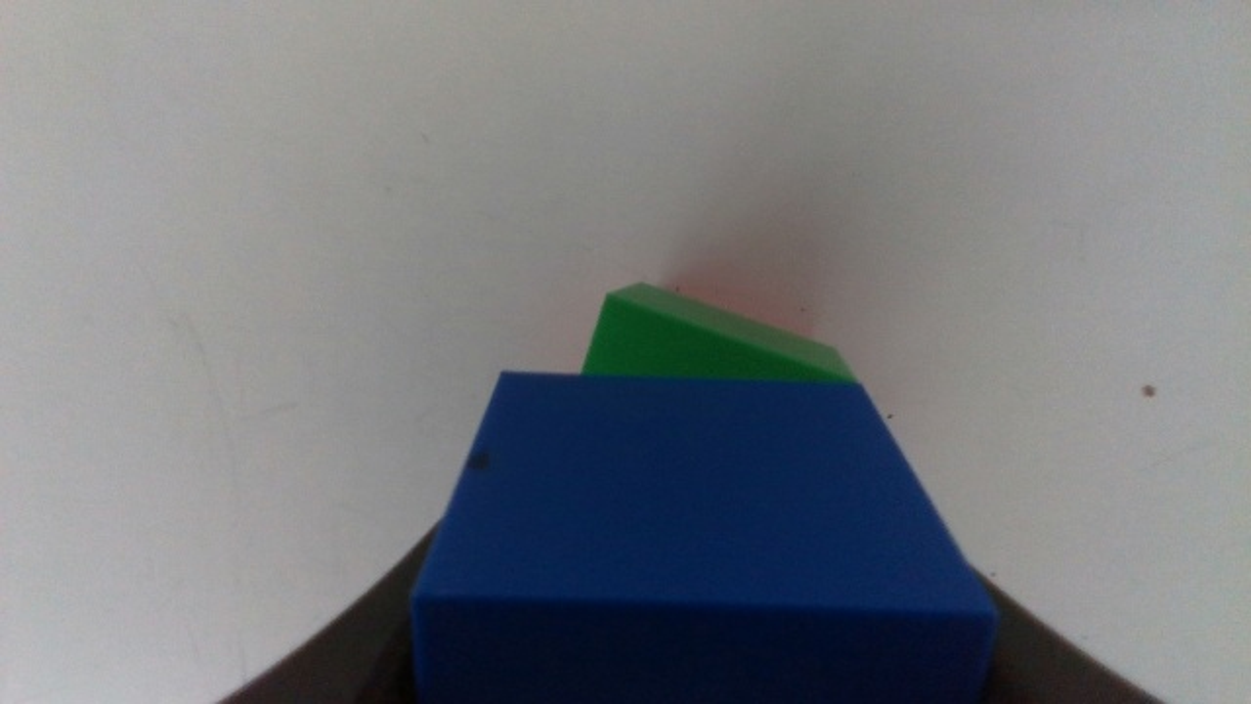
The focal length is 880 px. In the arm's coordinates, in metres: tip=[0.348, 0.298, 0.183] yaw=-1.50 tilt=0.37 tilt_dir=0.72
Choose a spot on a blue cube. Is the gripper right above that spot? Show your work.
Blue cube: at (696, 554)
Spot straight below the gripper: (675, 585)
Gap right in the image ≈ 0.006 m
Gap up in the image ≈ 0.012 m
Image right, in the arm's axes = (cos(yaw), sin(yaw)) = (cos(-1.50), sin(-1.50)) = (0.071, -0.997)
Image up, in the arm's axes = (-sin(yaw), cos(yaw)) = (0.997, 0.071)
Move = gap right × image right + gap up × image up = 0.006 × (0.071, -0.997) + 0.012 × (0.997, 0.071) = (0.012, -0.005) m
Goal = tip + move = (0.348, 0.298) + (0.012, -0.005) = (0.360, 0.293) m
Distance to move = √(0.012² + (-0.005)²) = 0.013 m
Lined up (within 0.02 m)? 0.013 < 0.02, so yes
